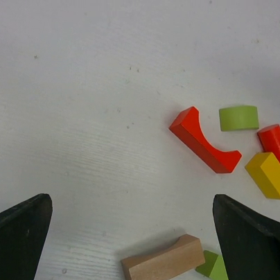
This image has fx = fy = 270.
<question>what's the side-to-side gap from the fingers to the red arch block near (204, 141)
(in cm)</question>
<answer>right: 7</answer>
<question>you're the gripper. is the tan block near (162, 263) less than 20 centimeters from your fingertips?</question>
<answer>yes</answer>
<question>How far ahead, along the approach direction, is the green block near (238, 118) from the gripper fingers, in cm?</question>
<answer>16</answer>
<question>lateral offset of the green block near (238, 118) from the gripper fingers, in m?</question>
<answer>right: 0.11</answer>
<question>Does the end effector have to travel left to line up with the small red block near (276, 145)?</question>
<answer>no</answer>
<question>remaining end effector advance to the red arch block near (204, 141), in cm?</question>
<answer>11</answer>
